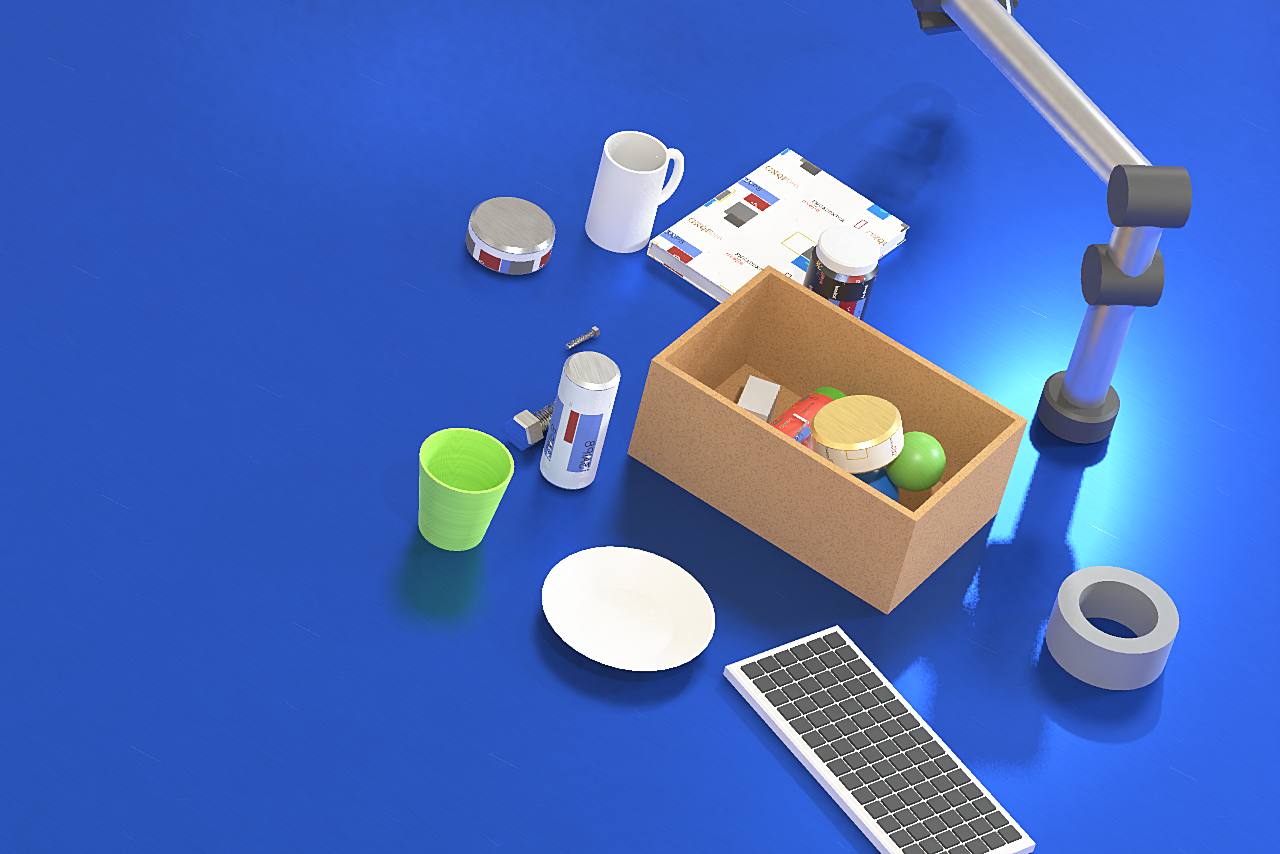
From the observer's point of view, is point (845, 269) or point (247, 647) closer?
point (247, 647)

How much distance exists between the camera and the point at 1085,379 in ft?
16.398

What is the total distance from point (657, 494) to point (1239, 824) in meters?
0.630

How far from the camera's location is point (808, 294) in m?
4.933

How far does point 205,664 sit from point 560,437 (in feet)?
1.418

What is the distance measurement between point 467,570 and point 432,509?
0.066 m

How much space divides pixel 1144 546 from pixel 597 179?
652mm

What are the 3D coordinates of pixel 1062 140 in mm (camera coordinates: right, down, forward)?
(441, -299, 5393)

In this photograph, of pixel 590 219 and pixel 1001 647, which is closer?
pixel 1001 647

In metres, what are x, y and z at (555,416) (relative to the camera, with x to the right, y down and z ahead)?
(-0.078, -0.010, 4.798)

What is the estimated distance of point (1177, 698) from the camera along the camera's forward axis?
15.716 feet

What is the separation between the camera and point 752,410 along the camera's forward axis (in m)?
4.914

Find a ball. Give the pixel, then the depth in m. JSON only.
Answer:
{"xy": [917, 463], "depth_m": 4.809}

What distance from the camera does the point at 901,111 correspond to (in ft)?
17.639

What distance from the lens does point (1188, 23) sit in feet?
18.349

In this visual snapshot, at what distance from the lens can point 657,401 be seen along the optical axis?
4839 millimetres

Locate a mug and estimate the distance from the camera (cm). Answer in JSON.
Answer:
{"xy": [630, 190], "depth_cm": 506.3}

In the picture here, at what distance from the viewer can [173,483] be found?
4.743 meters
